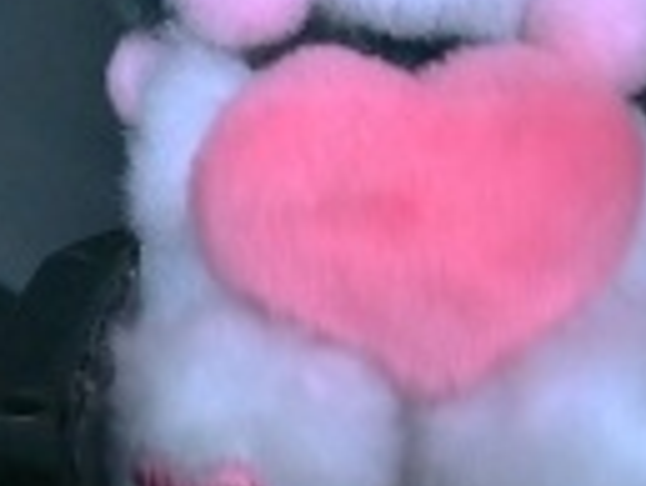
Q: Find the depth of the point at <523, 167>. Use mm. No need to be exact. Digits only.
A: 67
Q: How far back from the lens is the small white plush toy @ <423, 217>? Use mm. No need to be exact. Digits only.
A: 66
Q: Along the viewing direction, how far away is the point at <292, 363>? Use mm. No need to be exact. Digits only.
A: 68
Q: Along the viewing direction, how far away is the point at <468, 438>? Use mm. No need to be exact. Digits only.
A: 68
Q: How far is the point at <583, 353> from me, looking through this camera? Use mm. No need to be exact. Digits only.
A: 67
Q: From this vantage point, how far off is the point at <508, 338>? Use mm. No need to be exact. Digits only.
A: 67
